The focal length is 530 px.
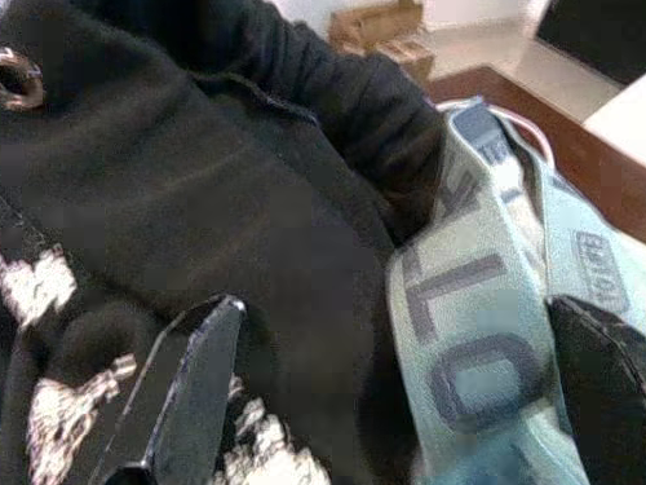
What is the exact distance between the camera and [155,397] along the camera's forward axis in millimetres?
75

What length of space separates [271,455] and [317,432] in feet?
0.034

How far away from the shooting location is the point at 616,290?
0.136m

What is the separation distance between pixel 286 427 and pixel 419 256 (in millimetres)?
50

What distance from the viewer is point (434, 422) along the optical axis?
4.20 inches

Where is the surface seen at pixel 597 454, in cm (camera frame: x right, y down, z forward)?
(4.5, 3.5, 8.3)

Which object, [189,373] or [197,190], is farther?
[197,190]

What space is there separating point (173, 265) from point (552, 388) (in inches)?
3.36

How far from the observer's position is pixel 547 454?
0.101 metres

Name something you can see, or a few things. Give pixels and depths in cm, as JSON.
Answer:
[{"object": "black printed garment", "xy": [160, 234], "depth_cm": 12.4}]

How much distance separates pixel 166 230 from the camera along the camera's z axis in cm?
12.5

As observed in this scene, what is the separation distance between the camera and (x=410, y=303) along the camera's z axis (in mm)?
120

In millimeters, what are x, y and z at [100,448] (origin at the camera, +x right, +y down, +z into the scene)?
(-29, 26, 69)

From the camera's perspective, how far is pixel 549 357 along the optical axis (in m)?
0.102

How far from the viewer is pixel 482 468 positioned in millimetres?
104

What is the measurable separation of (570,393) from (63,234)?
112 millimetres
